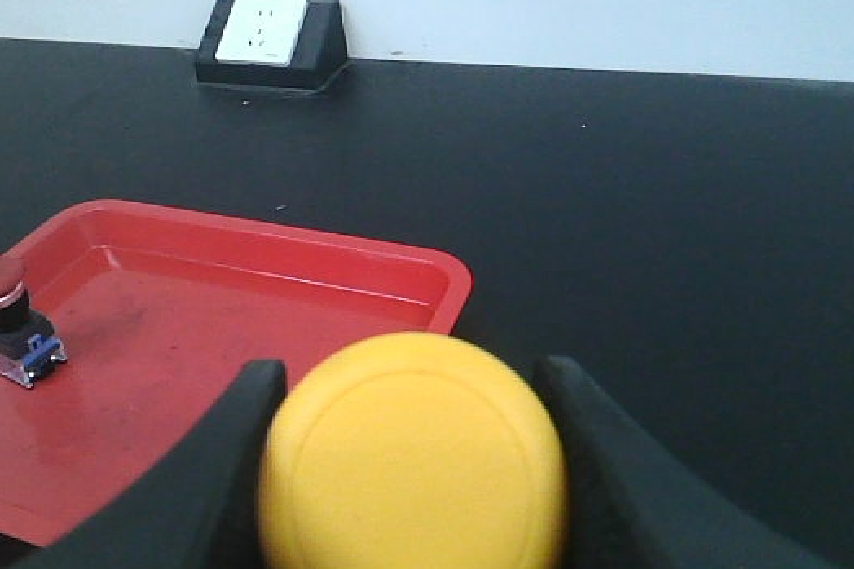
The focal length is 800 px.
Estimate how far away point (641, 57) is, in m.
0.818
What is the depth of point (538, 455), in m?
0.090
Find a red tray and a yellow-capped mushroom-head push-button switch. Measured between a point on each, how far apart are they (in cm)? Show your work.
Red tray: at (160, 297), depth ≈ 56.9 cm
Yellow-capped mushroom-head push-button switch: at (414, 501), depth ≈ 8.5 cm
Gap across the image ≈ 17.7 cm
Depth gap = 56.9 − 8.5 = 48.4 cm
Straight-line distance = √(gap across the image² + depth gap²) = √(17.7² + 48.4²) = 51.5 cm
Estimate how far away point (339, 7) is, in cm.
88.8
